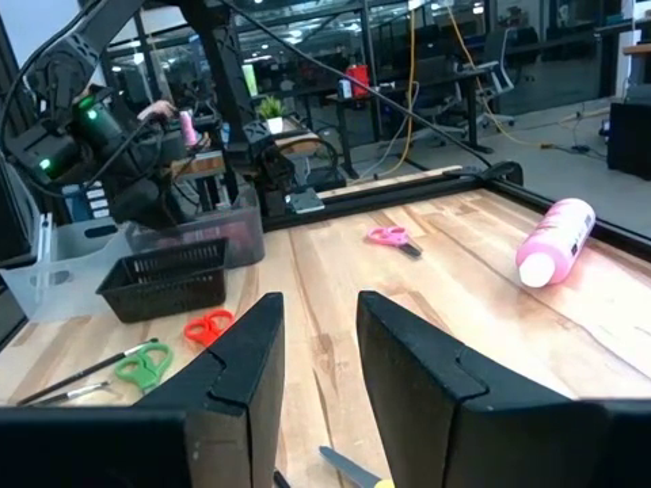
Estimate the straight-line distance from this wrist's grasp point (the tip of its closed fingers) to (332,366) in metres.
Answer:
0.296

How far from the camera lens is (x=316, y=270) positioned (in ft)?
1.906

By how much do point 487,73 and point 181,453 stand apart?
4.912 m

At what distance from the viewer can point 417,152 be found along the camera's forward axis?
167.01 inches

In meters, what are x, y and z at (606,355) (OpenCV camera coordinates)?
(0.217, 0.087, 0.357)

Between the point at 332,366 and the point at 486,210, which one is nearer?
the point at 332,366

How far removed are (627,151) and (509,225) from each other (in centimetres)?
303.7

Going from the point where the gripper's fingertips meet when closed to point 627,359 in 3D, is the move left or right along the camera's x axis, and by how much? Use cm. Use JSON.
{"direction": "right", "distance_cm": 22.6}

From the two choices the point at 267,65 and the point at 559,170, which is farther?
the point at 267,65

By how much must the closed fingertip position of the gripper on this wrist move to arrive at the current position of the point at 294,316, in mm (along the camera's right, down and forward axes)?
(-35, 61, 369)

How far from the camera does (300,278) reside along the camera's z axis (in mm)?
567

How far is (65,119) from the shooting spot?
0.490m

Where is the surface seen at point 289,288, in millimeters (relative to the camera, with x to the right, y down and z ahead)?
(-45, 54, 543)

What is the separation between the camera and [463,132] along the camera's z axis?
4515 millimetres

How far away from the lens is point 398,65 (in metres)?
4.226

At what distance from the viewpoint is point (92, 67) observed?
50.6cm

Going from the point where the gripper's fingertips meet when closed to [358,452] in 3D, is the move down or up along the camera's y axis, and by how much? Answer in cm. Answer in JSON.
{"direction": "down", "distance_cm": 12.4}

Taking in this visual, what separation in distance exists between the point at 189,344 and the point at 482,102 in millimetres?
4733

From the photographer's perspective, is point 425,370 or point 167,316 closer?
point 425,370

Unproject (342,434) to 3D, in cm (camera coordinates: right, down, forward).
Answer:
(1.2, 13.7, 31.9)

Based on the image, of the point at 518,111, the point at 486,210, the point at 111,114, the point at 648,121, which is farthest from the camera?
the point at 518,111

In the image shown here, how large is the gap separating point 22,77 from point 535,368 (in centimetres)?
60.6

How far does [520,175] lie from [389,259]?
352 millimetres

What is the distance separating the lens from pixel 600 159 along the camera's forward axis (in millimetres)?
3482

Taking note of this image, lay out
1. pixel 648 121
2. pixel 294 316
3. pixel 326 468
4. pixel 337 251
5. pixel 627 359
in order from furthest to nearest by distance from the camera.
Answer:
pixel 648 121, pixel 337 251, pixel 294 316, pixel 627 359, pixel 326 468

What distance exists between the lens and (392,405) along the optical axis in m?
0.083

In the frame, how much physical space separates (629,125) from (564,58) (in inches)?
90.55
